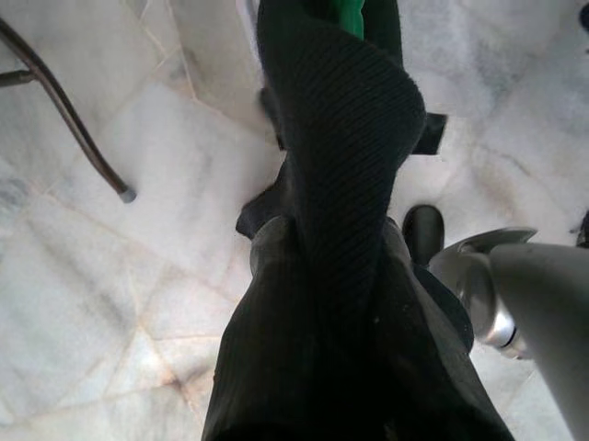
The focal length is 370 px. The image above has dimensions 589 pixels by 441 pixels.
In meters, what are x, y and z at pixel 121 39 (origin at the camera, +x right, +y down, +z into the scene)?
(-0.284, -0.300, 0.595)

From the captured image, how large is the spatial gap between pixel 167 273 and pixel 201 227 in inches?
4.24

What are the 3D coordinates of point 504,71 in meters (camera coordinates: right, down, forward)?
(0.316, -0.229, 0.552)

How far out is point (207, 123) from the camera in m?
0.61

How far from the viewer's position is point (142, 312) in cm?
68.0

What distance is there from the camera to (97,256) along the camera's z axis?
67.1cm

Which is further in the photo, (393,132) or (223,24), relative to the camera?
(223,24)

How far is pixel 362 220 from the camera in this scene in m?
0.06

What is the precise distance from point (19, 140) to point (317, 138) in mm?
773

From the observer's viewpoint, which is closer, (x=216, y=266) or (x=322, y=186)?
(x=322, y=186)

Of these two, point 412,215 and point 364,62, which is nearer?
point 364,62

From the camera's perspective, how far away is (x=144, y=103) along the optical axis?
61.1 cm

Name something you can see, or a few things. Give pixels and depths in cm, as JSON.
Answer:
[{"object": "dark ribbed garment", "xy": [345, 184], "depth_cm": 6.0}]

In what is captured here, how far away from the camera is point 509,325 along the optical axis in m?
0.27

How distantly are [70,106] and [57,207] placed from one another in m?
0.24

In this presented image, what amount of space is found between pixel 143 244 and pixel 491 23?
66.7cm

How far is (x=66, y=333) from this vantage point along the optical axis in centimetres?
70.9

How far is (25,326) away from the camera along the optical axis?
28.27 inches
